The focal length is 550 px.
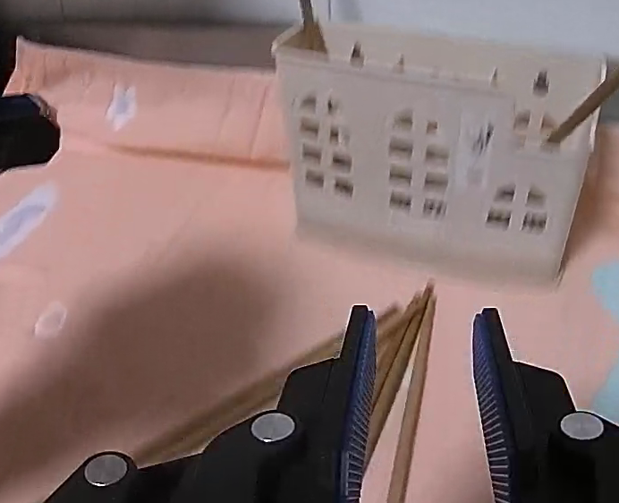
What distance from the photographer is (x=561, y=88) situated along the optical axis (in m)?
0.299

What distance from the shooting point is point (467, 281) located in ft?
1.155

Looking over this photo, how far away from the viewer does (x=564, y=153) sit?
27.0cm

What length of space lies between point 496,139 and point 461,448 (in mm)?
165

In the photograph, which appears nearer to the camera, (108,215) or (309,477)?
(309,477)

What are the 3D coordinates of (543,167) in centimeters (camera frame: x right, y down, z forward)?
(12.7, -4.5, 28.0)

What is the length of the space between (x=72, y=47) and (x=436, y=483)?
52.6 centimetres

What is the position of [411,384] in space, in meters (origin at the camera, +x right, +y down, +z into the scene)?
(0.054, 0.074, 0.296)

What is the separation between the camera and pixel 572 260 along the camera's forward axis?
0.354 meters

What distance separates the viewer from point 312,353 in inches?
12.65

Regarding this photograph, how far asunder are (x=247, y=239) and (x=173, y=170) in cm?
12.6

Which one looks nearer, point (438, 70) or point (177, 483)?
point (177, 483)

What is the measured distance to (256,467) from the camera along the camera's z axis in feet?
0.246

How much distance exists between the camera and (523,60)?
30.2cm

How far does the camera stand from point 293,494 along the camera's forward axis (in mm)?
74

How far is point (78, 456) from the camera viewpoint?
27.6cm

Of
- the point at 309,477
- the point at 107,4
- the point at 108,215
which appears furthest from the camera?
the point at 107,4

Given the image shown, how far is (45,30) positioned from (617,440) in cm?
63.4

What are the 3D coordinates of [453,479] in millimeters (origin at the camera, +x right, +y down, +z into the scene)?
(67, 115, 251)

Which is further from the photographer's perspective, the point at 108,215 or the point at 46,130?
the point at 108,215

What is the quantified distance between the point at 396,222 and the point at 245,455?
28.2 cm

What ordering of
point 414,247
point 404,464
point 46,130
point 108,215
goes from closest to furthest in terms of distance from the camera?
point 46,130, point 404,464, point 414,247, point 108,215

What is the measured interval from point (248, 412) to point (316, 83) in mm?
189
